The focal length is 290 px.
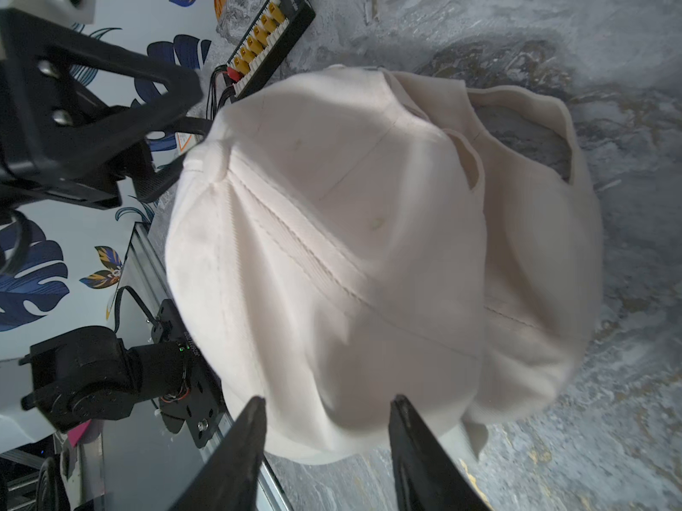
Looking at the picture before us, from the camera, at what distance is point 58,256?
1.568 ft

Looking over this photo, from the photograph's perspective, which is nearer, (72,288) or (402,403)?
(402,403)

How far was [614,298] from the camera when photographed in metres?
0.157

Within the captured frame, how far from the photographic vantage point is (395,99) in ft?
0.510

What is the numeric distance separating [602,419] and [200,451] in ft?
1.277

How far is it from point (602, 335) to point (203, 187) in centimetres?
21.3

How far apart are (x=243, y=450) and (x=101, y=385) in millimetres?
314

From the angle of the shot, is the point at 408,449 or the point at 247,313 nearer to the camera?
the point at 408,449

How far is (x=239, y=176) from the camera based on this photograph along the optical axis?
0.115 m

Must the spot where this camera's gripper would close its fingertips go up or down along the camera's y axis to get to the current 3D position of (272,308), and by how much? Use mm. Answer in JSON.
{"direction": "up", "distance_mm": 29}

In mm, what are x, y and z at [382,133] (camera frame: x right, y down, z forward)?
(22, -61, 153)

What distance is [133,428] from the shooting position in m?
0.461

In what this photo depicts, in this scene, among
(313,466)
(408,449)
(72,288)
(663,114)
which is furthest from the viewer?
(72,288)

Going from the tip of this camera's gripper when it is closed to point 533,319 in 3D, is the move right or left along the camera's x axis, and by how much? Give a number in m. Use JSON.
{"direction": "right", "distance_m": 0.110}

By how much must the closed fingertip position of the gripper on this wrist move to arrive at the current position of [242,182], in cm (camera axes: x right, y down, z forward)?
(-3.7, -7.7, 1.9)

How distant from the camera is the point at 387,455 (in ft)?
0.723

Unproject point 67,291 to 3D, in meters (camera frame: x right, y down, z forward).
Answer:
(-0.515, 0.064, 0.517)

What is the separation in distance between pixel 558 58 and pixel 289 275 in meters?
0.207

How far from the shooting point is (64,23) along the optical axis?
13.9 cm

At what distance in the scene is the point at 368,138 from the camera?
15.3 cm

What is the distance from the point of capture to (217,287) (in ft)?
0.383

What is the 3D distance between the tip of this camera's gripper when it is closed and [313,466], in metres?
0.206

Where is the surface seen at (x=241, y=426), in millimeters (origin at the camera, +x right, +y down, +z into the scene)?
(-27, 43, 78)

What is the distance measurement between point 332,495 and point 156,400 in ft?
1.078

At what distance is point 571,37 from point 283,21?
27.2 cm

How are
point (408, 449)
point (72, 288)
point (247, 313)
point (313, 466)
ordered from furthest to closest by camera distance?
point (72, 288)
point (313, 466)
point (247, 313)
point (408, 449)

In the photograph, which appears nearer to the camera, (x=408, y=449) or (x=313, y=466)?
(x=408, y=449)
